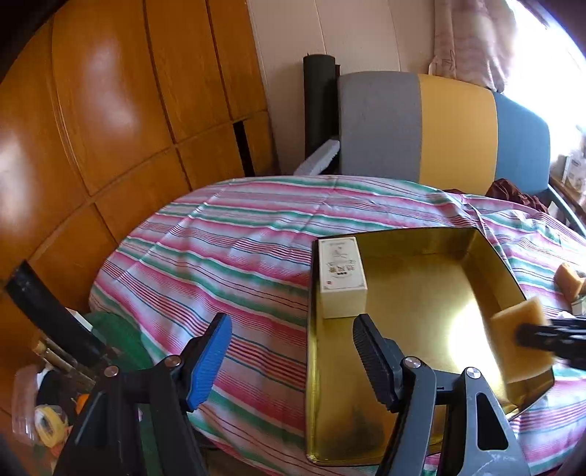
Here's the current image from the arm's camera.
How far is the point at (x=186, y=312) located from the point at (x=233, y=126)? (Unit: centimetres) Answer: Roughly 99.9 centimetres in a straight line.
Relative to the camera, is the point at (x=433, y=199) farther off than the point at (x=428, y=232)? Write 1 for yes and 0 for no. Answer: 1
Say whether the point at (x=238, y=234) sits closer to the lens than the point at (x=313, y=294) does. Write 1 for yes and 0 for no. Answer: 0
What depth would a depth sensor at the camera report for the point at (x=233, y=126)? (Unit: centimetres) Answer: 96.9 centimetres.
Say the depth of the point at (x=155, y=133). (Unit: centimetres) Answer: The camera is 60.2 centimetres from the point at (x=155, y=133).
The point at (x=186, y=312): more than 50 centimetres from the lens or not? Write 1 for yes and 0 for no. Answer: 0
